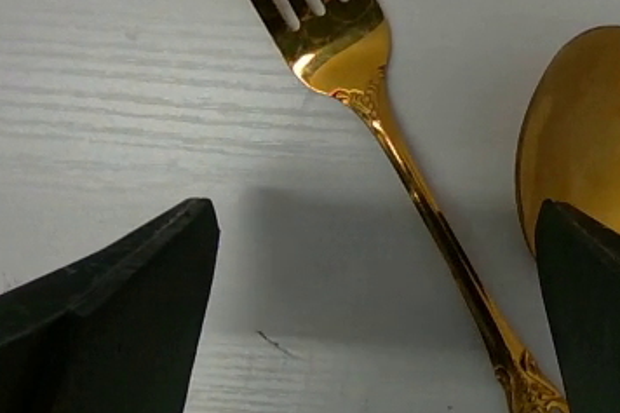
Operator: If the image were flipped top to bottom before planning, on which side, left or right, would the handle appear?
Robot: Right.
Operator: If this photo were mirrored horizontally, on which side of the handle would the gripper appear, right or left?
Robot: Right.
